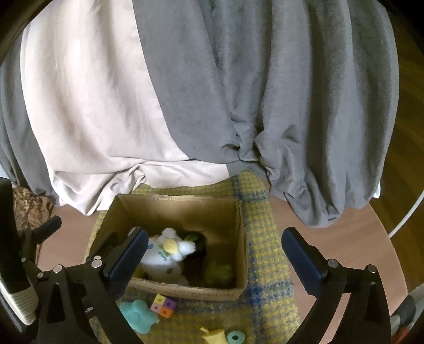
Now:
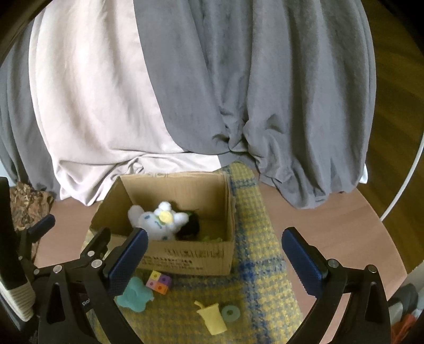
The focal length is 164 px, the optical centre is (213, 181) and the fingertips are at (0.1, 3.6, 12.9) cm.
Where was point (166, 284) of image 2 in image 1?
[170, 308]
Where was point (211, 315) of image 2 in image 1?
[216, 340]
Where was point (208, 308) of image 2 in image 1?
[213, 334]
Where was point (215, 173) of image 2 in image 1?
[225, 199]
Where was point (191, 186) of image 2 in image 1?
[197, 210]
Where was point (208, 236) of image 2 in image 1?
[215, 261]
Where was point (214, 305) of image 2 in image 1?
[220, 331]
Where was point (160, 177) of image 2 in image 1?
[162, 199]
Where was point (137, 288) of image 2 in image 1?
[141, 310]
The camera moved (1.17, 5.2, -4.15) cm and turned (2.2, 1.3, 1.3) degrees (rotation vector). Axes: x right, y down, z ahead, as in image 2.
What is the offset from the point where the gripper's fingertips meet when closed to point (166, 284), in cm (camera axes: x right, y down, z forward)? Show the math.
Same point in image 1: (170, 308)
Lens distortion: too large to triangulate
Depth ≈ 26.1 cm
Right of the camera ≈ -9.2 cm
Down from the camera ≈ 19.7 cm
From the fingertips = (right, down, depth) - fingertips = (-9.2, 19.7, 26.1) - (0.1, 3.6, 12.9) = (-9.3, 16.1, 13.2) cm
Between the fingers? no
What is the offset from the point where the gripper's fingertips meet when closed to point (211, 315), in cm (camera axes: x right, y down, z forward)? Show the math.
Same point in image 1: (216, 340)
Lens distortion: too large to triangulate
Depth ≈ 20.5 cm
Right of the camera ≈ -0.3 cm
Down from the camera ≈ 22.2 cm
From the fingertips = (right, down, depth) - fingertips = (-0.3, 22.2, 20.5) - (0.1, 3.6, 12.9) = (-0.4, 18.6, 7.6) cm
Between the fingers? no
